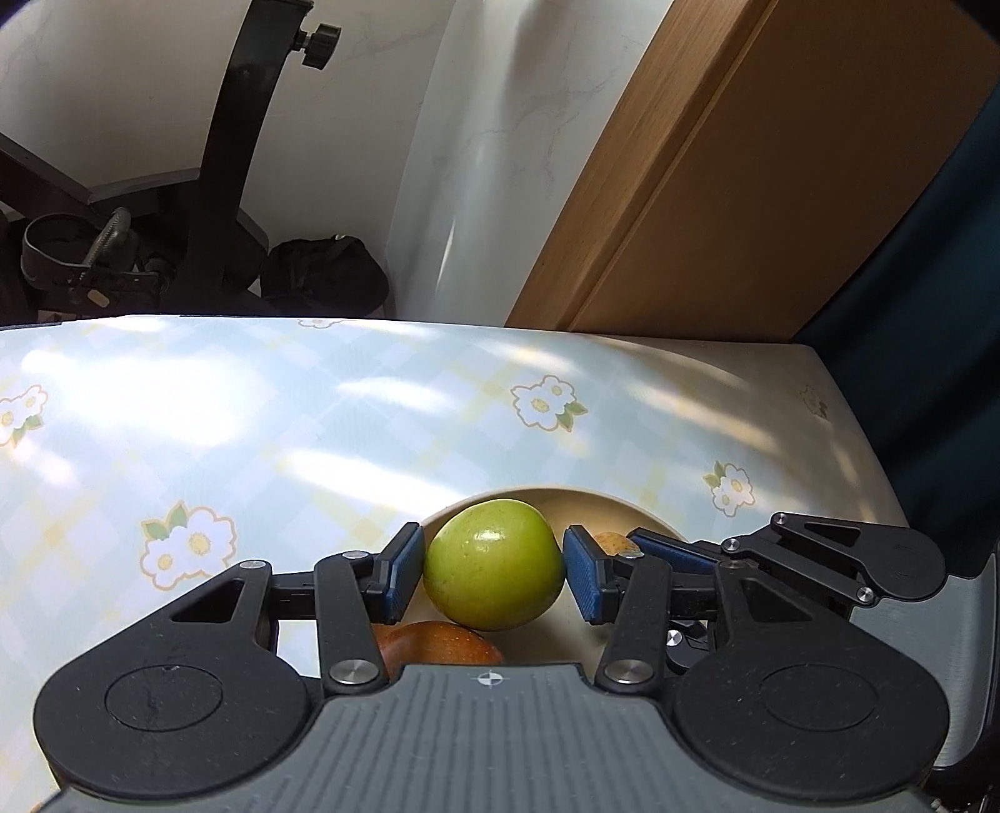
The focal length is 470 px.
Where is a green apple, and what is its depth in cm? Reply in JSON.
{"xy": [494, 571], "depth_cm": 13.7}
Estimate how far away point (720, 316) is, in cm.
37.1
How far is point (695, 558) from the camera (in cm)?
17.1
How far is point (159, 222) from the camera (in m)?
0.44
